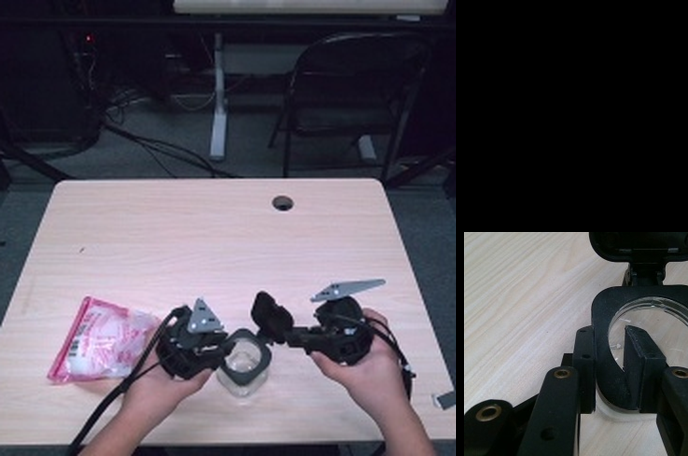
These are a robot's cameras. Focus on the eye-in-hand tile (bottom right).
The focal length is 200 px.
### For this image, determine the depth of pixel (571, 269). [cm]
24.0 cm

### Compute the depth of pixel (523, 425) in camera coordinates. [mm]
69 mm

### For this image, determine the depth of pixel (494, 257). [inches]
10.0 in

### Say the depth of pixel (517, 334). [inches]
8.2 in

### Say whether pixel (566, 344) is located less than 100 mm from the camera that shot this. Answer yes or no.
no

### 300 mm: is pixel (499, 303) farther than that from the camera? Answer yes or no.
no

